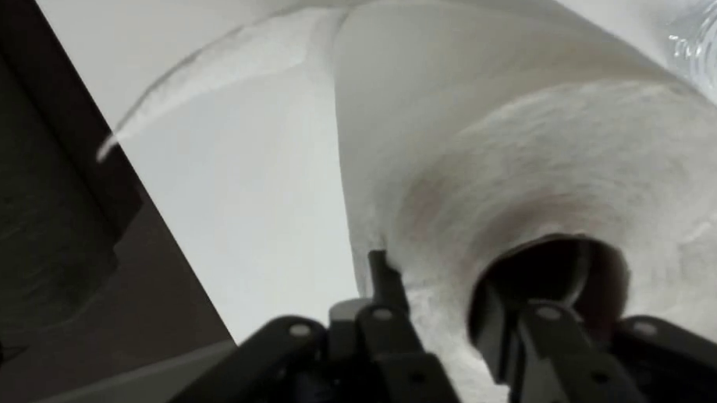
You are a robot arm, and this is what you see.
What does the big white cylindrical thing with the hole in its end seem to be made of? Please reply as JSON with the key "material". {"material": "paper"}
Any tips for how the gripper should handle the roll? Grip gently to avoid crushing or tearing it
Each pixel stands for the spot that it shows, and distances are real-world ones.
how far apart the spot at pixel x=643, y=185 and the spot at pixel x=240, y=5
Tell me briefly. Straight line: 12 inches.
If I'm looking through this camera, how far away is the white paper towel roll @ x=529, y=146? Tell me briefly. 5 inches from the camera.
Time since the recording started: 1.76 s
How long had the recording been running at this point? 1.76 s
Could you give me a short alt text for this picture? Robot gripper reaching for a paper roll
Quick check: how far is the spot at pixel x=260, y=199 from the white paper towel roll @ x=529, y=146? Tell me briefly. ~13 inches
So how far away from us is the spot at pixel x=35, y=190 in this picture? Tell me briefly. Approximately 32 inches.
